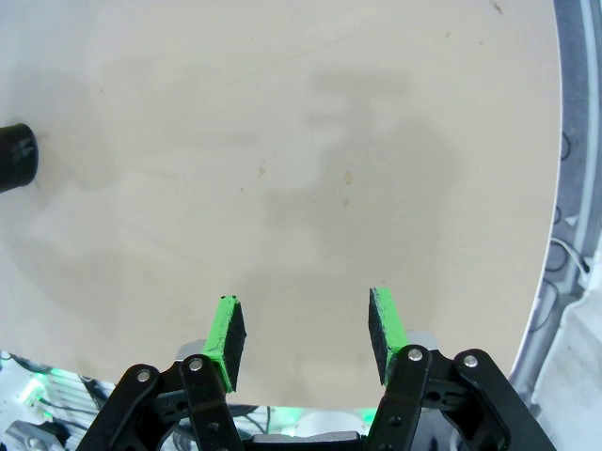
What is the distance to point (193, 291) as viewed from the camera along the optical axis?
1.153ft

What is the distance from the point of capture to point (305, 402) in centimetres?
39.8

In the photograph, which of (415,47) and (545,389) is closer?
(415,47)

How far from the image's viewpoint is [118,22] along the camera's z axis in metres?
0.264

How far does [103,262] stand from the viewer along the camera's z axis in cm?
35.0

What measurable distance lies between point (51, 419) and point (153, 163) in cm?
85.9

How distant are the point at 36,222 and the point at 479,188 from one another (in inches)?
20.21

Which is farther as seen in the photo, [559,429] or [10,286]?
[559,429]

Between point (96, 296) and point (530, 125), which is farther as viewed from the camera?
point (96, 296)

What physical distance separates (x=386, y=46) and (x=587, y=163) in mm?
1297

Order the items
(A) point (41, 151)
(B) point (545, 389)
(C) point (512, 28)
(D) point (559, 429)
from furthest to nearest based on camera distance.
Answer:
(B) point (545, 389)
(D) point (559, 429)
(A) point (41, 151)
(C) point (512, 28)

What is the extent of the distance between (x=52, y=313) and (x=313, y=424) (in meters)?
0.474

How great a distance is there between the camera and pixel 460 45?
254mm

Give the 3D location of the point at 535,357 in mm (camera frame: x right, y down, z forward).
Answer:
(1134, 608, 1296)

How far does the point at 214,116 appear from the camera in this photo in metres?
0.292

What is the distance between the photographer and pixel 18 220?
1.127 ft

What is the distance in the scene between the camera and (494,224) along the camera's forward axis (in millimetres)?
306

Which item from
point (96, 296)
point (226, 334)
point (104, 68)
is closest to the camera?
point (226, 334)

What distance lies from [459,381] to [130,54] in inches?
14.26

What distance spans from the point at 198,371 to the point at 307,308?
0.259m

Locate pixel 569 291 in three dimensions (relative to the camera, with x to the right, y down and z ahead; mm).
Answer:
(1193, 265, 1166)

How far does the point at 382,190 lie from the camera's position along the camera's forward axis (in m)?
0.304

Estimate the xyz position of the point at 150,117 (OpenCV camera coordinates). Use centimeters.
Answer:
(-14.6, -11.1, 29.5)
